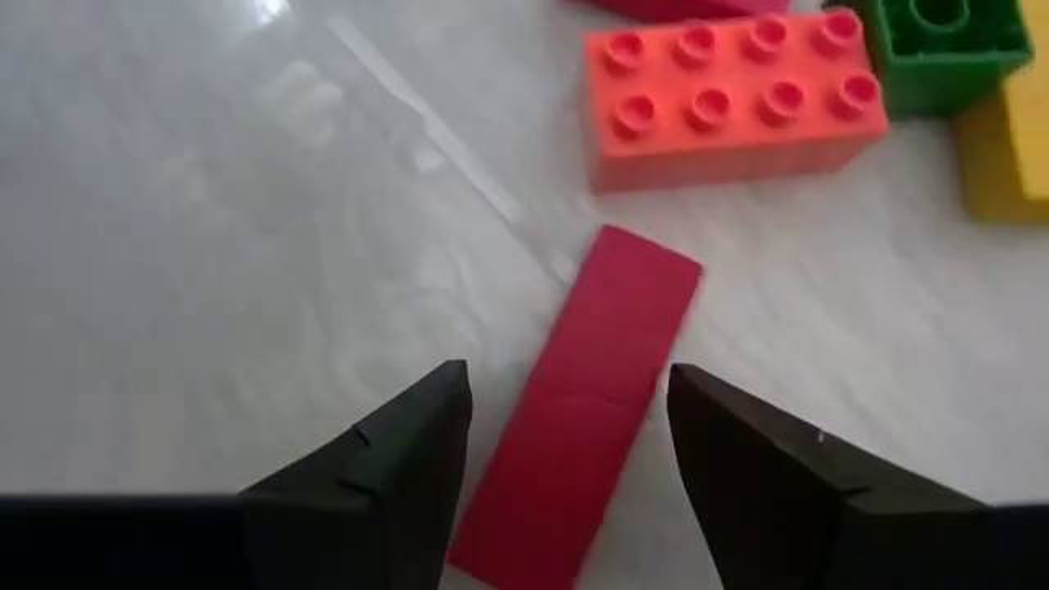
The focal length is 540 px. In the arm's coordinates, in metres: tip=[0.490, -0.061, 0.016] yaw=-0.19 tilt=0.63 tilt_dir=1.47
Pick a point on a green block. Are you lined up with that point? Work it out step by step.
Green block: at (941, 46)
Going straight down, the gripper lands at: (577, 386)
Error right in the picture: about 0.086 m
Error up in the picture: about 0.077 m
Picture right, in the arm's axes = (cos(yaw), sin(yaw)) = (cos(-0.19), sin(-0.19)) = (0.982, -0.189)
Picture up, in the arm's axes = (-sin(yaw), cos(yaw)) = (0.189, 0.982)
Move = error right * picture right + error up * picture up = 0.086 * (0.982, -0.189) + 0.077 * (0.189, 0.982) = (0.099, 0.059) m
New position = tip + move = (0.490, -0.061) + (0.099, 0.059) = (0.589, -0.002) m
Distance to move = sqrt(0.099^2 + 0.059^2) = 0.115 m
Lined up (within 0.02 m)? 0.115 >= 0.02, so no
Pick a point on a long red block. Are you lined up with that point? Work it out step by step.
Long red block: at (577, 407)
Going straight down, the gripper lands at: (577, 386)
Error right in the picture: about 0.000 m
Error up in the picture: about -0.004 m
Picture right, in the arm's axes = (cos(yaw), sin(yaw)) = (cos(-0.19), sin(-0.19)) = (0.982, -0.189)
Picture up, in the arm's axes = (-sin(yaw), cos(yaw)) = (0.189, 0.982)
Move = error right * picture right + error up * picture up = 0.000 * (0.982, -0.189) + (-0.004) * (0.189, 0.982) = (-0.001, -0.004) m
New position = tip + move = (0.490, -0.061) + (-0.001, -0.004) = (0.489, -0.065) m
Distance to move = sqrt((-0.001)^2 + (-0.004)^2) = 0.004 m
Lined up (within 0.02 m)? 0.004 < 0.02, so yes
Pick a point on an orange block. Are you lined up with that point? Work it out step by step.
Orange block: at (736, 107)
Going straight down, the gripper lands at: (577, 386)
Error right in the picture: about 0.036 m
Error up in the picture: about 0.060 m
Picture right, in the arm's axes = (cos(yaw), sin(yaw)) = (cos(-0.19), sin(-0.19)) = (0.982, -0.189)
Picture up, in the arm's axes = (-sin(yaw), cos(yaw)) = (0.189, 0.982)
Move = error right * picture right + error up * picture up = 0.036 * (0.982, -0.189) + 0.060 * (0.189, 0.982) = (0.047, 0.052) m
New position = tip + move = (0.490, -0.061) + (0.047, 0.052) = (0.537, -0.009) m
Distance to move = sqrt(0.047^2 + 0.052^2) = 0.070 m
Lined up (within 0.02 m)? 0.070 >= 0.02, so no
